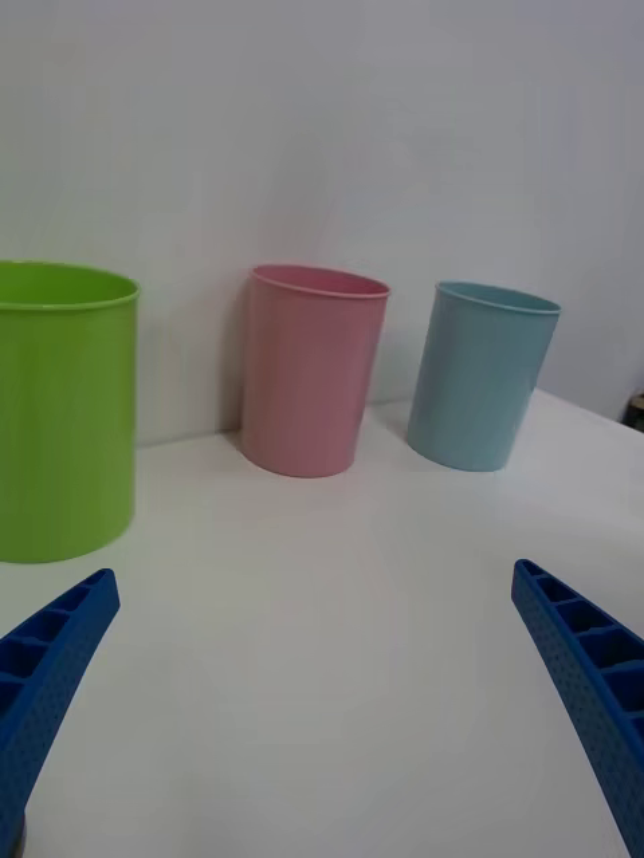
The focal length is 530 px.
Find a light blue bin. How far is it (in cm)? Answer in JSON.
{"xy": [476, 376], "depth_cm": 64.7}
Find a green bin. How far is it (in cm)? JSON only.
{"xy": [61, 409], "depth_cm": 38.7}
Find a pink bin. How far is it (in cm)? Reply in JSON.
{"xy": [310, 372], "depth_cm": 56.3}
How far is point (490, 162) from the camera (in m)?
0.767
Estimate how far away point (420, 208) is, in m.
0.734
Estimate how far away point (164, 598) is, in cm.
42.2
